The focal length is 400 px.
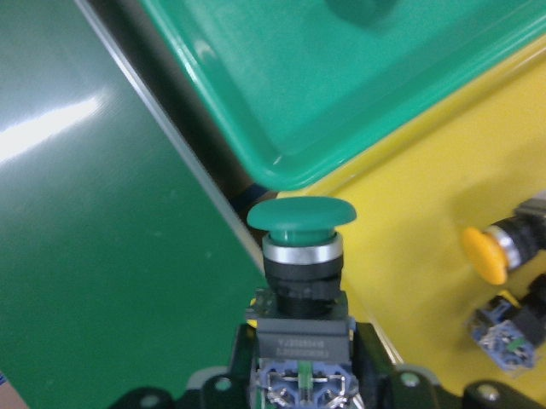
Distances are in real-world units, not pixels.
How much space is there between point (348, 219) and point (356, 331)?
0.042 meters

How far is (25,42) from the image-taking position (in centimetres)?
19.8

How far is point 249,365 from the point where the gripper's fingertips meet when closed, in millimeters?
41

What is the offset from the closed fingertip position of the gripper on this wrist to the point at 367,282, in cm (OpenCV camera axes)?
(5.1, -0.5, 11.0)

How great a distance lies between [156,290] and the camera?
0.208 meters

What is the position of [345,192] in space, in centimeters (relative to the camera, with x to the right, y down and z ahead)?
(4.7, -0.8, 26.4)

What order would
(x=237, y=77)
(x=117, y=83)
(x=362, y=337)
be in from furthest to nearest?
(x=237, y=77), (x=117, y=83), (x=362, y=337)

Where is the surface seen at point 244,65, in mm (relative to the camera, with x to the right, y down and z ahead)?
(-19, -89, 254)

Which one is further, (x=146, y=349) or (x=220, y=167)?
(x=220, y=167)

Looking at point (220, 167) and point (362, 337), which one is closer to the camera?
point (362, 337)

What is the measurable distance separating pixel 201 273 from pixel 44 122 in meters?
0.111

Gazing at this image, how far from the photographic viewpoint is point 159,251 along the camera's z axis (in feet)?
0.677

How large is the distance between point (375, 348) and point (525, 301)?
172mm

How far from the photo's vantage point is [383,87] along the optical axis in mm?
250

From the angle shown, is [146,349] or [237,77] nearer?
[146,349]

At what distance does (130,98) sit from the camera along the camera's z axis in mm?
199

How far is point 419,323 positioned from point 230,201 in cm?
15.4

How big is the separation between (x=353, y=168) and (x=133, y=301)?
150mm

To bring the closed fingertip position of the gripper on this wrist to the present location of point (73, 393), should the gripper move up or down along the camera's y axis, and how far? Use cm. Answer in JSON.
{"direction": "down", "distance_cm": 4.5}

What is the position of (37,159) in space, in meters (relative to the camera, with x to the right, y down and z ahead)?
(-0.121, -0.023, 0.203)

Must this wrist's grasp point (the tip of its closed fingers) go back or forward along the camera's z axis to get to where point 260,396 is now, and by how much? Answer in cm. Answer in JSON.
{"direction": "back", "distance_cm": 1.8}

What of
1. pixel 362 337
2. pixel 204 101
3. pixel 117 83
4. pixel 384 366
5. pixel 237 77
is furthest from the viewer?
pixel 237 77

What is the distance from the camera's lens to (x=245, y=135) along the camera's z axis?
9.33 inches

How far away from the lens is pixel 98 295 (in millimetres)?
209

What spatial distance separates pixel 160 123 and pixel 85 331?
0.385ft

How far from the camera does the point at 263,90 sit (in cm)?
25.5

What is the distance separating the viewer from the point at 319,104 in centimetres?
25.5
